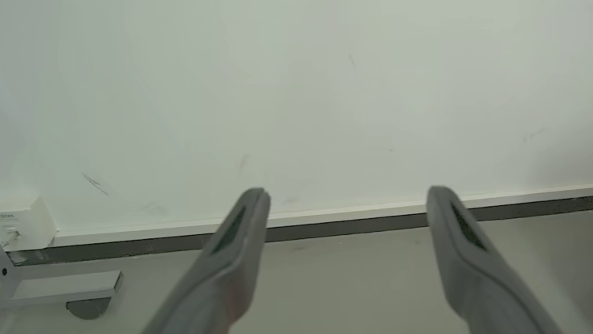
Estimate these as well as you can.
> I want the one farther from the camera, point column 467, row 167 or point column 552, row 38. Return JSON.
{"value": "point column 467, row 167"}
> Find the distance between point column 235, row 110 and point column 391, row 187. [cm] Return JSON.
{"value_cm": 33.8}
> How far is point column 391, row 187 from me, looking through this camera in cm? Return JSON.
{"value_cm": 77.8}
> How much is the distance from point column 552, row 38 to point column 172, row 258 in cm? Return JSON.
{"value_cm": 82.0}
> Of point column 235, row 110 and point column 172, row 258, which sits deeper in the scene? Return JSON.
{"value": "point column 172, row 258"}
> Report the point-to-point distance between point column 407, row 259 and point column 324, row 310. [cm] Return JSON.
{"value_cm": 20.0}
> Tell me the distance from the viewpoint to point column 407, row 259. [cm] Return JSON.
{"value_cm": 76.0}
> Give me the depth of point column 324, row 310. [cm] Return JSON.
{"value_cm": 68.2}
